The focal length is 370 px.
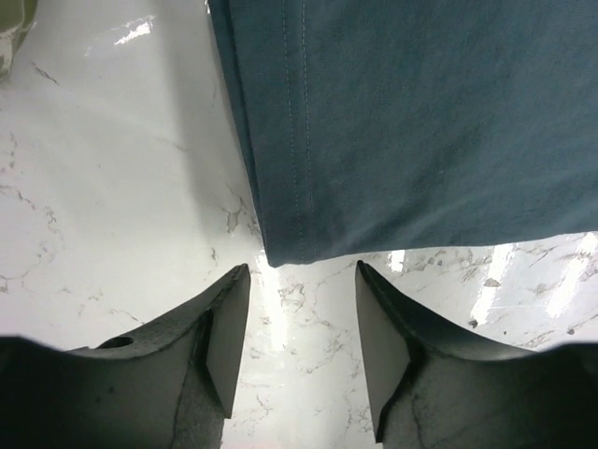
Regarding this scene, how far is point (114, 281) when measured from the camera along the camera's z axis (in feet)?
0.582

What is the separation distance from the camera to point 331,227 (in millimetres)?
158

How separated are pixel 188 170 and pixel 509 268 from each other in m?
0.169

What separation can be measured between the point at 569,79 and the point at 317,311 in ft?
0.498

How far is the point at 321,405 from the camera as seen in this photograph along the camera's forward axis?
267mm

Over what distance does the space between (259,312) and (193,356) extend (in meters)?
0.126

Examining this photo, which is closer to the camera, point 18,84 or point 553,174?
point 18,84

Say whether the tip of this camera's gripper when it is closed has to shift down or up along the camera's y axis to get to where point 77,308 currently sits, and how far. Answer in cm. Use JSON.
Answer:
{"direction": "down", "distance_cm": 2.4}

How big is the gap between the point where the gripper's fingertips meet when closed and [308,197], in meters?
0.030

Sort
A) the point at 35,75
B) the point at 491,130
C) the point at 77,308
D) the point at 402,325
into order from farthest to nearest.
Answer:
1. the point at 77,308
2. the point at 491,130
3. the point at 35,75
4. the point at 402,325

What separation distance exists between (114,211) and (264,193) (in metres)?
0.065

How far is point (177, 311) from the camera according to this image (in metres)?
0.096

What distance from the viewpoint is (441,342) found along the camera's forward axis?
0.072 m

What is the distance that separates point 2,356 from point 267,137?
112mm

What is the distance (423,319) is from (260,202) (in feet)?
0.276

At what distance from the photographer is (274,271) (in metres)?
0.182

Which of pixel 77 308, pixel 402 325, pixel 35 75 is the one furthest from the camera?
pixel 77 308

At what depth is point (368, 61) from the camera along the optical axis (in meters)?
0.123

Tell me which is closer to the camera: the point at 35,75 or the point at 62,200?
the point at 35,75

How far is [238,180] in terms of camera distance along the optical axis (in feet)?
0.492

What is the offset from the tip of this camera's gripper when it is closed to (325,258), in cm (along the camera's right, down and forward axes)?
(1.1, -0.4, 1.7)

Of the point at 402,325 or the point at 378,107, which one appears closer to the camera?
the point at 402,325

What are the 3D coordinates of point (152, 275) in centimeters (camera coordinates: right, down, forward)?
(-7.4, 2.4, 17.7)

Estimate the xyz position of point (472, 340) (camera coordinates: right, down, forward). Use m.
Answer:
(0.034, 0.023, 0.074)

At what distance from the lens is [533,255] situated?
189 millimetres

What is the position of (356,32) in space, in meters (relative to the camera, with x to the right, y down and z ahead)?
(0.017, -0.063, 0.118)

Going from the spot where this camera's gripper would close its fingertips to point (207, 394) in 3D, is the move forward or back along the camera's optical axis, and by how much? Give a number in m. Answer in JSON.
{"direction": "back", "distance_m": 0.064}
